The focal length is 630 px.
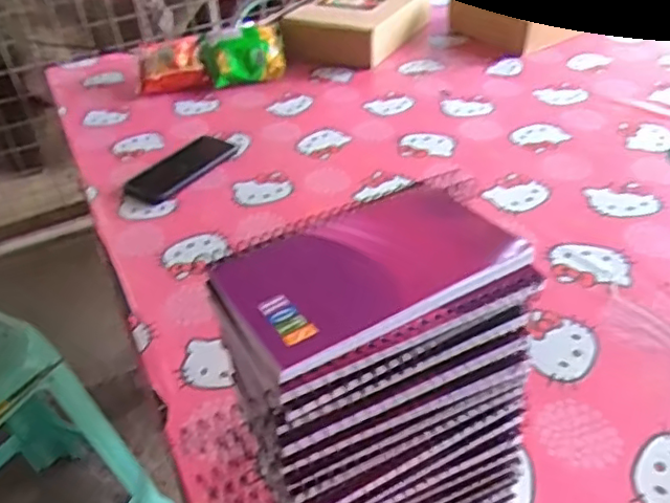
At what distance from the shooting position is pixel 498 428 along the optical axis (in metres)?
0.327

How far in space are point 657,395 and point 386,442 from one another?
14.18 inches

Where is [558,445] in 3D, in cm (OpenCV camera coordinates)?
(18.2, 15.8, 51.0)

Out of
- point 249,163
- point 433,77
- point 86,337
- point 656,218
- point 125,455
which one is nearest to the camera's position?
point 656,218

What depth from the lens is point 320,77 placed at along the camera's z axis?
1132mm

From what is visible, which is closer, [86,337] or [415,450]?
[415,450]

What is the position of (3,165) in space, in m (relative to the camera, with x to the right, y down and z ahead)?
(-0.697, -0.182, 1.319)

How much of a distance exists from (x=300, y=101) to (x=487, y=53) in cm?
38.3

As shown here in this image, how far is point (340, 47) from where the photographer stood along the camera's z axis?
115.1 centimetres

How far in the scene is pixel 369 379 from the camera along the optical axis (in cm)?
26.0

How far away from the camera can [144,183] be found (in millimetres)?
864

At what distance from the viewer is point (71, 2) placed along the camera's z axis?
127.4 cm

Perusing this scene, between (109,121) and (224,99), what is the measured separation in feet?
0.638

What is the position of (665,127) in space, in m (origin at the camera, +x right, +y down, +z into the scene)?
(0.475, -0.178, 0.900)

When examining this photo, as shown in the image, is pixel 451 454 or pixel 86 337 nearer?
pixel 451 454

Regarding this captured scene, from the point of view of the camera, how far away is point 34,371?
42.98 inches

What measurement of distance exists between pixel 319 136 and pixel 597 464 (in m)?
0.622

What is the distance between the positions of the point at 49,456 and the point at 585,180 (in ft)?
4.308

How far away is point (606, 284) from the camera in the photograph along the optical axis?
2.148 ft

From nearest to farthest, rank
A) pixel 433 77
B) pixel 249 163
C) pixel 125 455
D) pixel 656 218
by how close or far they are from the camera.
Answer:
pixel 656 218
pixel 249 163
pixel 433 77
pixel 125 455

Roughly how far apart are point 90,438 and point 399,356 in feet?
3.644

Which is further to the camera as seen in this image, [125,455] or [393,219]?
[125,455]

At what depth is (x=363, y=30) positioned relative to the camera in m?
1.128
